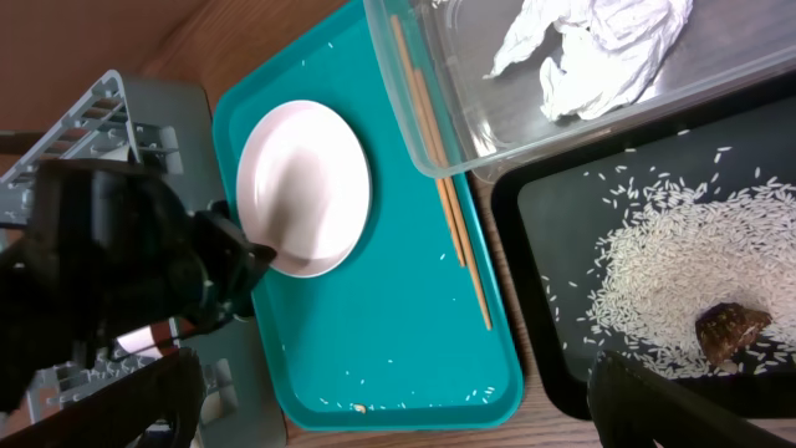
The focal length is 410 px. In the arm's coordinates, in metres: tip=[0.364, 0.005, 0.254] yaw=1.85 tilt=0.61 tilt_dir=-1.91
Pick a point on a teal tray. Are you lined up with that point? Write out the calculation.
Teal tray: pixel (379, 342)
Where the gripper would land if lowered vertically: (558, 243)
Offset right in the picture ≈ -0.167 m
Offset up in the picture ≈ -0.117 m
Picture right, in the arm's axes = (cos(yaw), sin(yaw)) = (cos(1.85), sin(1.85)) = (-0.276, 0.961)
Picture up, in the arm's axes = (-sin(yaw), cos(yaw)) = (-0.961, -0.276)
Move = offset right × picture right + offset up × picture up = -0.167 × (-0.276, 0.961) + (-0.117) × (-0.961, -0.276) = (0.159, -0.128) m
New position = tip + move = (0.364, 0.005) + (0.159, -0.128) = (0.523, -0.123) m
Length of the move = √(0.159² + (-0.128)²) = 0.204 m
Lined up (within 0.02 m)? 0.204 ≥ 0.02, so no
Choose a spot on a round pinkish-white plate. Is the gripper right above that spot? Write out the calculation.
Round pinkish-white plate: pixel (302, 168)
Where the gripper would land if lowered vertically: (558, 243)
Offset right in the picture ≈ -0.269 m
Offset up in the picture ≈ 0.063 m
Picture right, in the arm's axes = (cos(yaw), sin(yaw)) = (cos(1.85), sin(1.85)) = (-0.276, 0.961)
Picture up, in the arm's axes = (-sin(yaw), cos(yaw)) = (-0.961, -0.276)
Move = offset right × picture right + offset up × picture up = -0.269 × (-0.276, 0.961) + 0.063 × (-0.961, -0.276) = (0.014, -0.276) m
New position = tip + move = (0.364, 0.005) + (0.014, -0.276) = (0.378, -0.271) m
Length of the move = √(0.014² + (-0.276)²) = 0.276 m
Lined up (within 0.02 m)? 0.276 ≥ 0.02, so no
